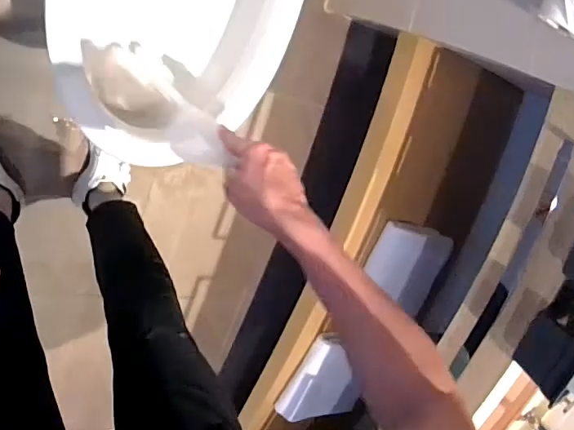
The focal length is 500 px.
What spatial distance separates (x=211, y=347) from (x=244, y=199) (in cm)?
113.3

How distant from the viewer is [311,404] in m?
1.29

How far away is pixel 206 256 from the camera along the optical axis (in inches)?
52.39

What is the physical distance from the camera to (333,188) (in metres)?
1.33

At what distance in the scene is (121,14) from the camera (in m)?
0.72

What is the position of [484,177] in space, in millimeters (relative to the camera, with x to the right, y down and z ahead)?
(574, -93, 1355)

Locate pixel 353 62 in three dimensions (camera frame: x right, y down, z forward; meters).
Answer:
(0.188, -0.385, 1.266)

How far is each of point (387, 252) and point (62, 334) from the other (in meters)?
0.86

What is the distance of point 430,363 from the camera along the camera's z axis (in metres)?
0.41

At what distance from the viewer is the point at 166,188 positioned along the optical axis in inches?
45.17

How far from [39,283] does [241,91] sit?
799 mm

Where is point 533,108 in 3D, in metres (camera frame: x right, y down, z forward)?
(0.731, -0.275, 1.298)

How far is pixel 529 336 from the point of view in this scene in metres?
0.71

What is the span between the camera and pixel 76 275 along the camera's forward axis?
119.2 cm

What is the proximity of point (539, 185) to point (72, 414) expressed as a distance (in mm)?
1325

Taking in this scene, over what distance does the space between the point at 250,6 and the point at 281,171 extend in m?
0.33

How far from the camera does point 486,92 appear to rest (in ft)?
4.02
